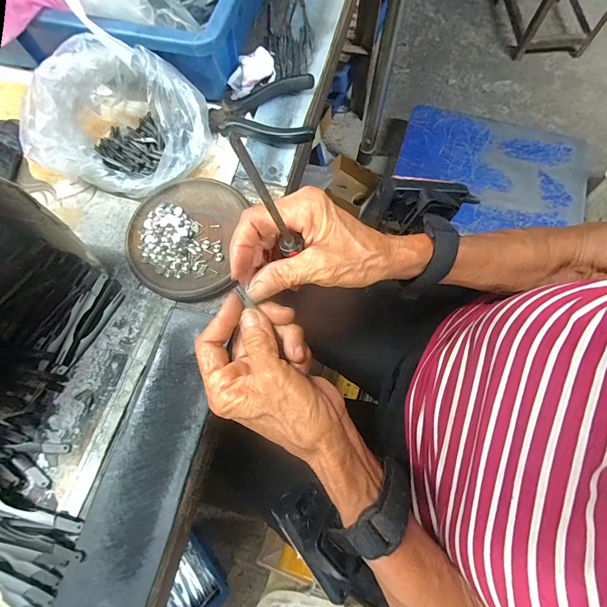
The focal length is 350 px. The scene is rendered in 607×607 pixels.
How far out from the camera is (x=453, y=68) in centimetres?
124.1

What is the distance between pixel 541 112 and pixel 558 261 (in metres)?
1.22

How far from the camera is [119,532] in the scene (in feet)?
0.78

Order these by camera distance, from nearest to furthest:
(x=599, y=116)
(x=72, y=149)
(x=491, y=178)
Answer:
(x=72, y=149)
(x=491, y=178)
(x=599, y=116)

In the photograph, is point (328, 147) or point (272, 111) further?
point (328, 147)

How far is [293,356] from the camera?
0.763 feet

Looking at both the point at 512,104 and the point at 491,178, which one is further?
the point at 512,104

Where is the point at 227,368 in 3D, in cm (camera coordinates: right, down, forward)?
(-4.9, 4.2, 22.6)

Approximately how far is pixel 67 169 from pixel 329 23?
1.060 feet

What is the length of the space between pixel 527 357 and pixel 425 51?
1428mm

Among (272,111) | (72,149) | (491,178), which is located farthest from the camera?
(491,178)

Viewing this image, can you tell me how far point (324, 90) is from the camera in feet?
1.32

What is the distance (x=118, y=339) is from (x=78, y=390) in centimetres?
4.9

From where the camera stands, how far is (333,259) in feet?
0.73

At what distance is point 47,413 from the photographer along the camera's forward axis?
0.911 feet

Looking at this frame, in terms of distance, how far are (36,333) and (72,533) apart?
5.86 inches

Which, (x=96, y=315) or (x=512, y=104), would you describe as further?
(x=512, y=104)

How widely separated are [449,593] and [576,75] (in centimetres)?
162.1

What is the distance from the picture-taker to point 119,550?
9.26 inches

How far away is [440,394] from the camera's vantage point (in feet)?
0.97

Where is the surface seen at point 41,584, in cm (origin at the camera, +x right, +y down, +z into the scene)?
(-17.3, 18.6, 23.2)

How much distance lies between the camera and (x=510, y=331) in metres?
0.26

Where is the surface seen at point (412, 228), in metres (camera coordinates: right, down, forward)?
(0.088, -0.061, 0.284)
